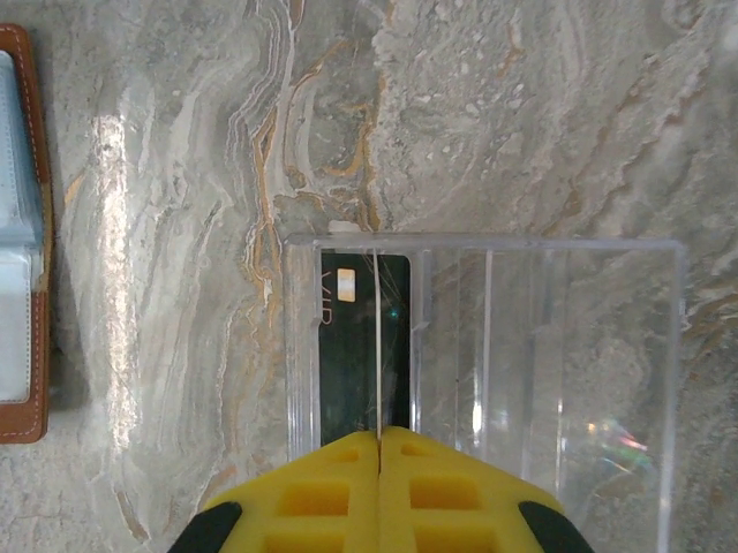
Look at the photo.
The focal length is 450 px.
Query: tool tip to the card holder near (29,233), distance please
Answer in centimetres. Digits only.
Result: 16.0
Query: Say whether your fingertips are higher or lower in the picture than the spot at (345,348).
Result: lower
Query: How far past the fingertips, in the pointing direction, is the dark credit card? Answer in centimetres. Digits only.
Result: 3.6
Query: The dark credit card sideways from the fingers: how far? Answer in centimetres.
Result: left by 0.4
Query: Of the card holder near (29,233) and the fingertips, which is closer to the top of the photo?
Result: the card holder near (29,233)
